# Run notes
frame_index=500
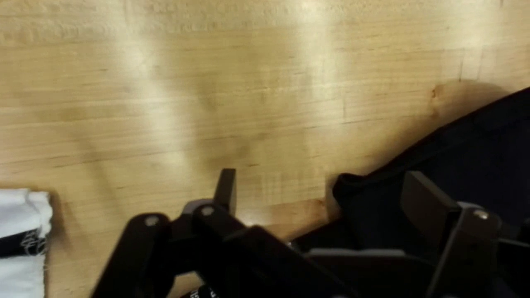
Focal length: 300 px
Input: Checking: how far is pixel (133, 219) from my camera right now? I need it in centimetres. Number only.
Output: 11
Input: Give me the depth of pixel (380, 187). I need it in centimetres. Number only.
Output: 22
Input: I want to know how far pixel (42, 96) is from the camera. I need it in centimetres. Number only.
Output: 19
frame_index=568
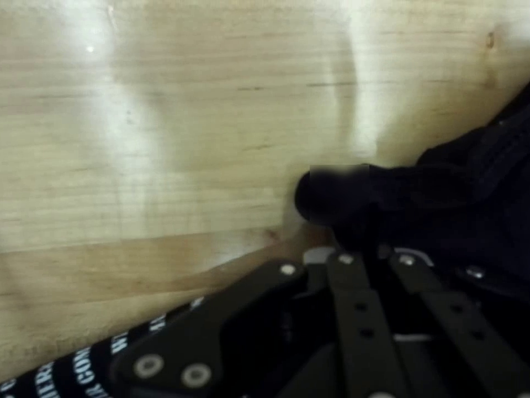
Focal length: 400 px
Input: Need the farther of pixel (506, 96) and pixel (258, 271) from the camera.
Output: pixel (506, 96)
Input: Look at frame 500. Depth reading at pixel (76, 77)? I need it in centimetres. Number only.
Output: 19
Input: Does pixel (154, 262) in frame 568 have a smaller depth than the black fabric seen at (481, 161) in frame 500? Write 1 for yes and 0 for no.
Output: 1
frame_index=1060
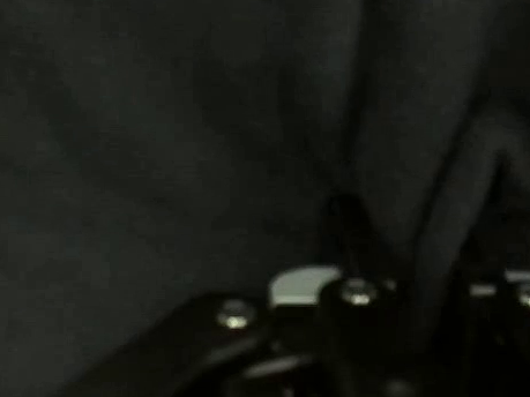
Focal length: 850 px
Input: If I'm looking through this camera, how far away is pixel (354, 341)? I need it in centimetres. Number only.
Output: 11
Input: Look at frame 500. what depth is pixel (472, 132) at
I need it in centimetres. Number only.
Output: 21
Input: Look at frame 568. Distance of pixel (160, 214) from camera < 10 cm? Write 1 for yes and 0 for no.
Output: 0
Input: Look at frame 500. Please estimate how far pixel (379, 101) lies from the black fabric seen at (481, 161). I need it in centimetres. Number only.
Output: 8
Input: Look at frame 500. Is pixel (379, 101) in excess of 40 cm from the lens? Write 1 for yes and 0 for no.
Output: 0
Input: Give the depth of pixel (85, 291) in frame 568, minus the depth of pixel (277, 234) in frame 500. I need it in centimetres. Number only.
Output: -7
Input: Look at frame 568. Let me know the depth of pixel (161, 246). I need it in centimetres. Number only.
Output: 17
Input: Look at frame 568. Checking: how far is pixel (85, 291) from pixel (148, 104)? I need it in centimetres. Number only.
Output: 8
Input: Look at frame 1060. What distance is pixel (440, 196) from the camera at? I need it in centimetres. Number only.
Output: 16
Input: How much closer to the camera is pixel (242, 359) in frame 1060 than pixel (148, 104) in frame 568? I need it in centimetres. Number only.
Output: 4
